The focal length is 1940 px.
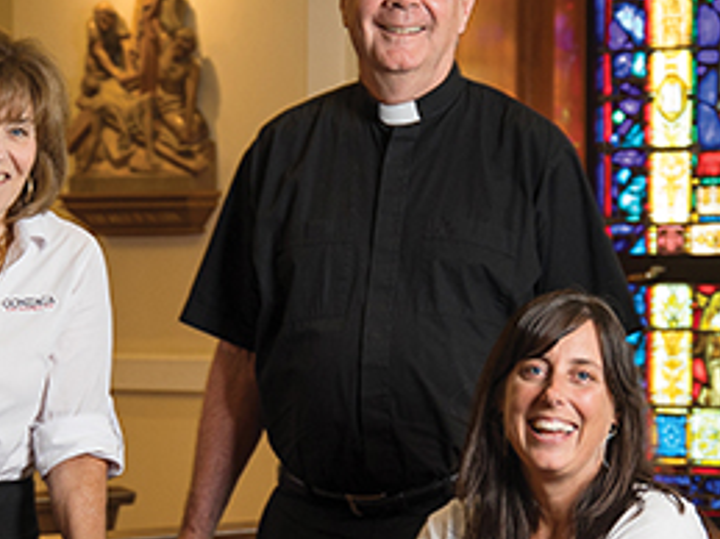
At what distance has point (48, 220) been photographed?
271 centimetres

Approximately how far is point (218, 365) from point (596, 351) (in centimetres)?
70

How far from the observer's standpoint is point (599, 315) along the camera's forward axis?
237 cm

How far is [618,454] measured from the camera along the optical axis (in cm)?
231

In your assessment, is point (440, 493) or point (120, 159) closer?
point (440, 493)

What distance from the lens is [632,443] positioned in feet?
7.59

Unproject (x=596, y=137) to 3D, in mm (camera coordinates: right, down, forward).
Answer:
(707, -393, 5813)

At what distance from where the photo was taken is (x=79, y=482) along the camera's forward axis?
2681 millimetres

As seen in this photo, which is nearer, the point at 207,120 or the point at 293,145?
the point at 293,145

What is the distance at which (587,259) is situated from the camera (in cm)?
264

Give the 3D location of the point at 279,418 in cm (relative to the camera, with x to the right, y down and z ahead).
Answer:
(-11, 20, 265)

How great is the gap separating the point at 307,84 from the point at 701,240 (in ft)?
4.03

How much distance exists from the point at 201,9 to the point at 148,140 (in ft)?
1.37

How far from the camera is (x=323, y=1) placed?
5.59 m

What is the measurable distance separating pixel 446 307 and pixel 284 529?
378 millimetres

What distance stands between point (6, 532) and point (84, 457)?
0.49 ft

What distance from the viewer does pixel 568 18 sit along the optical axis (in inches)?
229

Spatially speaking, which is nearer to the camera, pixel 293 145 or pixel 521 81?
pixel 293 145

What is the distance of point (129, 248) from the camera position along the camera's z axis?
19.6 feet

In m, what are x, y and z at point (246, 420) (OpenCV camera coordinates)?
(-0.17, 0.22, 2.81)

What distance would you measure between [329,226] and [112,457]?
458mm
